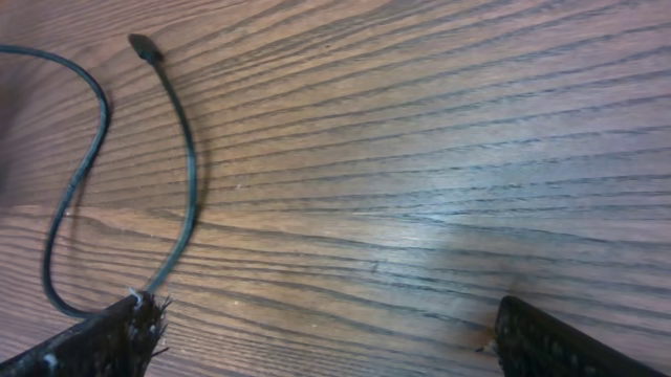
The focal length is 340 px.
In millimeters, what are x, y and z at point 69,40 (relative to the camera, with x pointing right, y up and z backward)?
(-203, 113, -260)

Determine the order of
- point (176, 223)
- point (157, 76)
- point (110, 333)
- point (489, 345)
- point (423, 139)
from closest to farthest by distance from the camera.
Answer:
point (110, 333) → point (489, 345) → point (423, 139) → point (176, 223) → point (157, 76)

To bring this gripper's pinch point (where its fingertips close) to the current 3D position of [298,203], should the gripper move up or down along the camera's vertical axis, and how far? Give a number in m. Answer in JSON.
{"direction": "up", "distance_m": 0.027}

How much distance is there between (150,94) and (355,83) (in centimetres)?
13.6

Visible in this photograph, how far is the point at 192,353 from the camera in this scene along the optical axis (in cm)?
16.4

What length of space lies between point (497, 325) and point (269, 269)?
0.320 feet

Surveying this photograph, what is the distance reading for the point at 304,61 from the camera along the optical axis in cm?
17.3

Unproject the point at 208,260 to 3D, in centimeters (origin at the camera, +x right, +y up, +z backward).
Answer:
(-6.3, -3.7, -17.1)

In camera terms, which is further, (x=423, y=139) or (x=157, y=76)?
(x=157, y=76)

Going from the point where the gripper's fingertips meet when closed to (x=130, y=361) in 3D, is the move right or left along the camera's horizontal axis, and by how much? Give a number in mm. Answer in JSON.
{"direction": "left", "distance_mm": 47}

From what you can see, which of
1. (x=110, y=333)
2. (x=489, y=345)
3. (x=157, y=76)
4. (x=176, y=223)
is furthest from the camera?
(x=157, y=76)

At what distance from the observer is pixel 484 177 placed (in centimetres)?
13.0

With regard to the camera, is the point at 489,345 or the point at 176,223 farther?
the point at 176,223

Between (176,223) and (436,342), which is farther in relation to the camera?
(176,223)

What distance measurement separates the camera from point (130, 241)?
194mm

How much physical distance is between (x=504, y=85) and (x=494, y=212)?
5.1 cm

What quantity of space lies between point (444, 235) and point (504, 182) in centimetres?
3.0

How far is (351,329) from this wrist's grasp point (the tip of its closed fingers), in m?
0.050

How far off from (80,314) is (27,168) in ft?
0.423

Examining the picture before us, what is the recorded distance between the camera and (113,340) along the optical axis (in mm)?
71

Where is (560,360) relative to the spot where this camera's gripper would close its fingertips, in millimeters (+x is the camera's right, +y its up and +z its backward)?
(47, -1, 26)

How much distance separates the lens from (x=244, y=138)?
0.177 meters

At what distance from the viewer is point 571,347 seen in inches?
2.61

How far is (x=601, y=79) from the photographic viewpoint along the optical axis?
12.2cm

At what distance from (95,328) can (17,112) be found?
0.972 ft

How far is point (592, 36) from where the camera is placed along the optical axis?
12.5cm

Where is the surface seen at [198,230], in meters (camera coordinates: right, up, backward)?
(-0.070, -0.023, -0.177)
